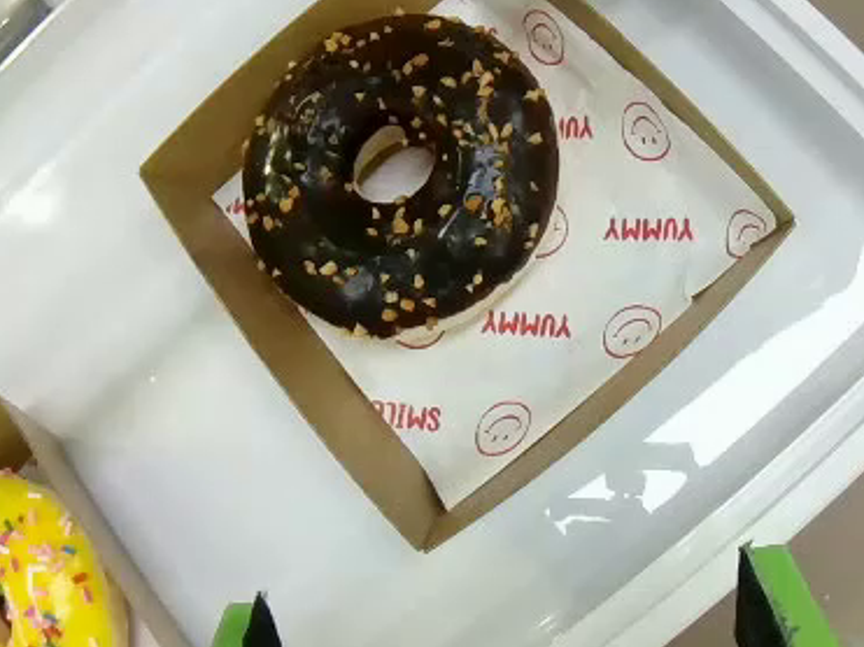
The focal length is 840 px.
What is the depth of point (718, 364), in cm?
23.0
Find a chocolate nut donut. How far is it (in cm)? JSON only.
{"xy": [406, 264], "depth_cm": 21.6}
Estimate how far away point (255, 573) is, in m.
0.248
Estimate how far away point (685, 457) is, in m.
0.229
